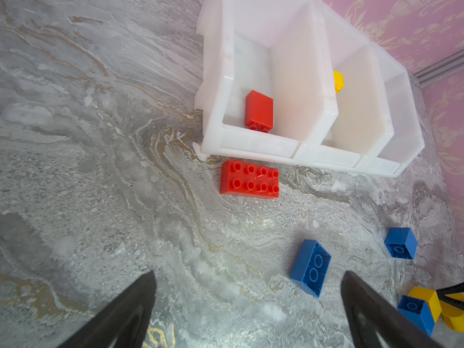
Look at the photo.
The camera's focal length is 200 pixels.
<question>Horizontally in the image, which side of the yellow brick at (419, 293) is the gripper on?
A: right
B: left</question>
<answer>B: left</answer>
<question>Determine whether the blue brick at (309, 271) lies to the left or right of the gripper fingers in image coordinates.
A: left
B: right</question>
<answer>B: right</answer>
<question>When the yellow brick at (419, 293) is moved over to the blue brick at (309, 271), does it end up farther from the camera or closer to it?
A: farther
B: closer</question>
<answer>B: closer</answer>
